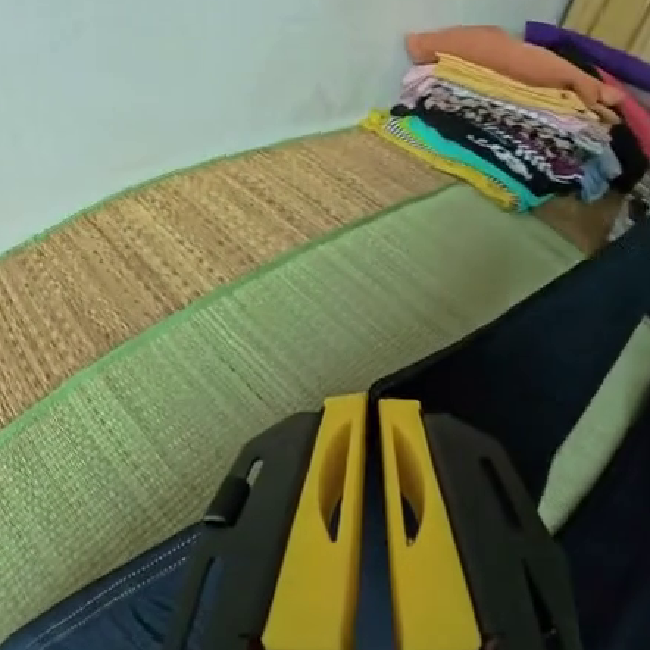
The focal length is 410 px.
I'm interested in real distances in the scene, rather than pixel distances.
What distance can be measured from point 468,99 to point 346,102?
10.46 inches

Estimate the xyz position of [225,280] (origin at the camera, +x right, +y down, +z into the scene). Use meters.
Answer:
(-0.135, -0.063, 0.564)

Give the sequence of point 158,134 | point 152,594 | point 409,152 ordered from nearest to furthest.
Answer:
point 152,594 → point 158,134 → point 409,152

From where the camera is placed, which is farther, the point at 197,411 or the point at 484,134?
the point at 484,134

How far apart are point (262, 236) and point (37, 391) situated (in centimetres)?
37.9

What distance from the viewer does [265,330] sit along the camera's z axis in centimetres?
51.8

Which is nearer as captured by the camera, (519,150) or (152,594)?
(152,594)

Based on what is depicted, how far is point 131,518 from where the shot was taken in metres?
0.347

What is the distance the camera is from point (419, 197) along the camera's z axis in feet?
2.642

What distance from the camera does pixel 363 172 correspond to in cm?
82.5

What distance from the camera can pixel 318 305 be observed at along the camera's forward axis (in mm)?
561

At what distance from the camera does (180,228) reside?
2.029 feet

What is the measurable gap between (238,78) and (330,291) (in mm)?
429

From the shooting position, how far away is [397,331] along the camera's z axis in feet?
1.821

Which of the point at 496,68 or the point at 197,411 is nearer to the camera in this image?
the point at 197,411

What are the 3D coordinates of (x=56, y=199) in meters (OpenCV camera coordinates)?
(-0.409, -0.208, 0.564)

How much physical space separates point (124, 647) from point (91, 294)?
0.419 metres

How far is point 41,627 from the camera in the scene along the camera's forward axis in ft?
0.848

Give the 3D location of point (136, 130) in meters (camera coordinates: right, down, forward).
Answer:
(-0.298, -0.315, 0.599)

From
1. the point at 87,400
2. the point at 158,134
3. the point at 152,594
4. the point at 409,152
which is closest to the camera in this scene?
the point at 152,594

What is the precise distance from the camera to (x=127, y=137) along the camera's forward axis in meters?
0.595

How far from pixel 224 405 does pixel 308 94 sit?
672 mm

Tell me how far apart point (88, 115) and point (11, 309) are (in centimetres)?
28.7
